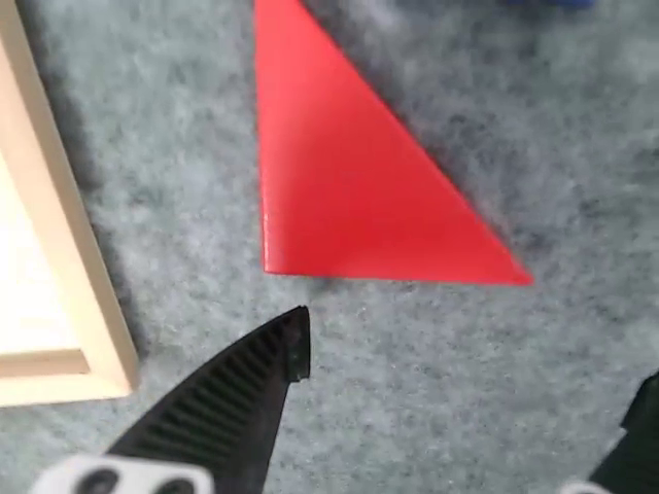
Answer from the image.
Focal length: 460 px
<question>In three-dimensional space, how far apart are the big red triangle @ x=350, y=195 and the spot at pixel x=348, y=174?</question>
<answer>0.5cm.</answer>
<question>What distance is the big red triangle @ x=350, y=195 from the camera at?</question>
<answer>11.1cm.</answer>
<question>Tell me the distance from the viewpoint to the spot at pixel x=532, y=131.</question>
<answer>10.9cm.</answer>
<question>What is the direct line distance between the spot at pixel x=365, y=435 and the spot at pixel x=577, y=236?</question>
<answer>9.1cm.</answer>
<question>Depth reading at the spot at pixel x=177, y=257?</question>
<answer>12.8cm.</answer>
